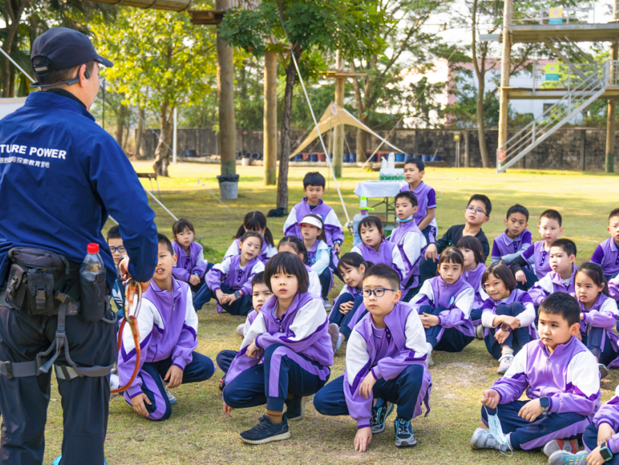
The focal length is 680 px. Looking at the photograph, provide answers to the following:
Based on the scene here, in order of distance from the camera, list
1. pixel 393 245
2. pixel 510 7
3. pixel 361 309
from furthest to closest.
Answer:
pixel 510 7
pixel 393 245
pixel 361 309

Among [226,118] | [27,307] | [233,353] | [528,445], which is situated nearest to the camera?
[27,307]

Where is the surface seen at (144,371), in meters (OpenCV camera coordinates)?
(-0.90, 0.75, 3.71)

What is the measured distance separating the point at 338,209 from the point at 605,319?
899cm

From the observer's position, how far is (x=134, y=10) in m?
18.7

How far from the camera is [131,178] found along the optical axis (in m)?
2.28

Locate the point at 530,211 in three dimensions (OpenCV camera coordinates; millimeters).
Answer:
(4047, -382, 12383)

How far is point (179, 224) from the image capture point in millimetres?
5867

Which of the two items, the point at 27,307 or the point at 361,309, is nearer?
the point at 27,307

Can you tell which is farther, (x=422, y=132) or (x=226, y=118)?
(x=422, y=132)

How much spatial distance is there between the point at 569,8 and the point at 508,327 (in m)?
21.4

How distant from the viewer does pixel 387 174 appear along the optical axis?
8897 millimetres

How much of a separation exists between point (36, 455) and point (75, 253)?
717 mm

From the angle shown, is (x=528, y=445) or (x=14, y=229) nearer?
(x=14, y=229)

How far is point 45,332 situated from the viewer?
2292 mm

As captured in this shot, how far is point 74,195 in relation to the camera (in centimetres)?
227

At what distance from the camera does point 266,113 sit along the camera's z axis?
1650 centimetres

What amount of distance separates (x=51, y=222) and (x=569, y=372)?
236cm

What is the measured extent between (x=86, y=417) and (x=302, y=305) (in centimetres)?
149

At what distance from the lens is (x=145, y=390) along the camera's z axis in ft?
11.9

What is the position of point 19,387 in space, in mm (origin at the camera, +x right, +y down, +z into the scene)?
(-981, 522, 2307)

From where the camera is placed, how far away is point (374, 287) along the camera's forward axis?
334 cm

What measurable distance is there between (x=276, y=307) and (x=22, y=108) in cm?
177
